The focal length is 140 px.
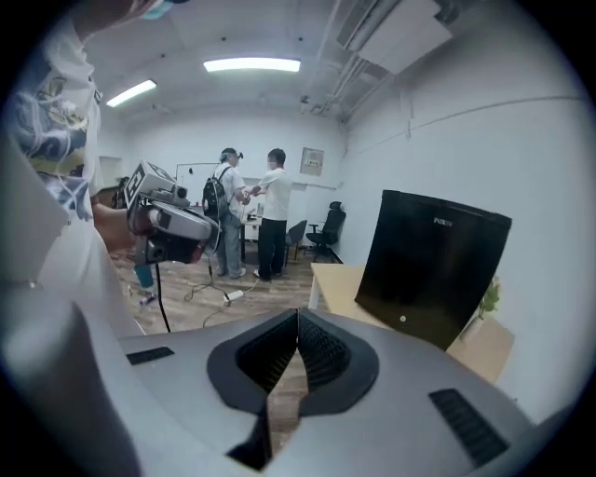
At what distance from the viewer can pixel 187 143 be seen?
2.213 metres

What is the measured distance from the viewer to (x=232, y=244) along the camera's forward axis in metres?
1.716

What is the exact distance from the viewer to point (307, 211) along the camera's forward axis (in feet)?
9.953

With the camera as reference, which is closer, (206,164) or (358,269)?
(358,269)

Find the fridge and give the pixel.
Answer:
(433, 265)

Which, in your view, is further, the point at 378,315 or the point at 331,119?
the point at 331,119

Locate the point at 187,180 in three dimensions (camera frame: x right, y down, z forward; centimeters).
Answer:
(-233.1, -121.7, 237.8)

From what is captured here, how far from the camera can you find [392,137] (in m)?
1.348

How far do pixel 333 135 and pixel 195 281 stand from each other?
3616 millimetres

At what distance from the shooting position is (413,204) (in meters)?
0.356

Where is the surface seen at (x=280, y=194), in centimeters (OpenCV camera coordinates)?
(-21.3, -50.8, 157.2)

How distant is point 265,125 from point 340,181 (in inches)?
76.67

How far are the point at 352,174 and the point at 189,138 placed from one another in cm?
346.6

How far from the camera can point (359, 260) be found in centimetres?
208.1

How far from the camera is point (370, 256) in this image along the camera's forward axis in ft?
1.646

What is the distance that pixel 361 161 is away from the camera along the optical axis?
2.077m

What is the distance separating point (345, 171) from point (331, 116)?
1289 millimetres

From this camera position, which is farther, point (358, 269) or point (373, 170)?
point (373, 170)
